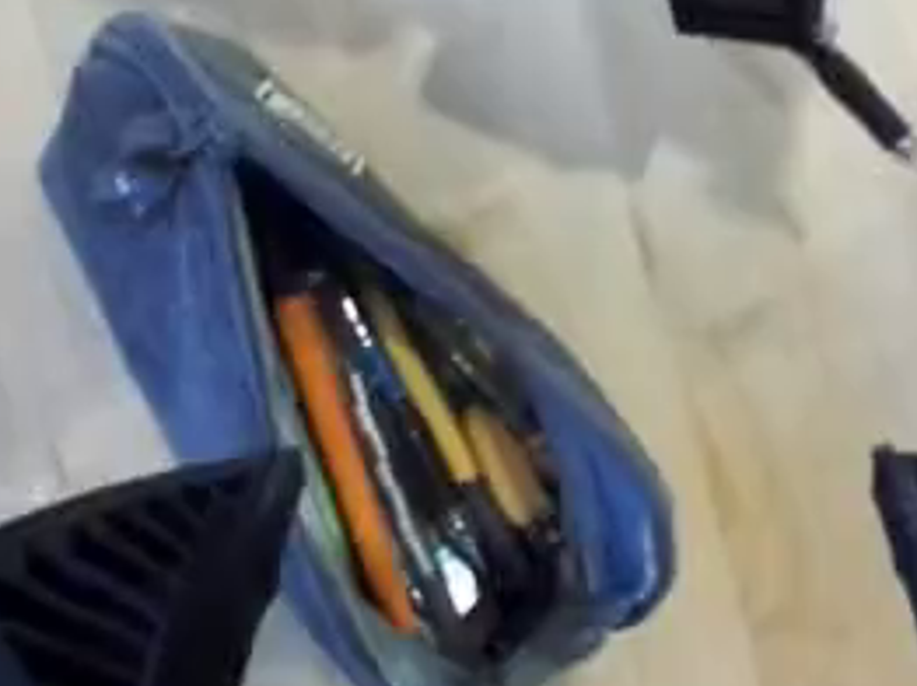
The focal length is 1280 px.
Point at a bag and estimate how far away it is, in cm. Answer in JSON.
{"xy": [159, 215], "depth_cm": 34.2}
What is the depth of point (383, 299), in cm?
39.8
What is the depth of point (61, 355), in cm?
39.0
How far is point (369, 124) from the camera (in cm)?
43.0
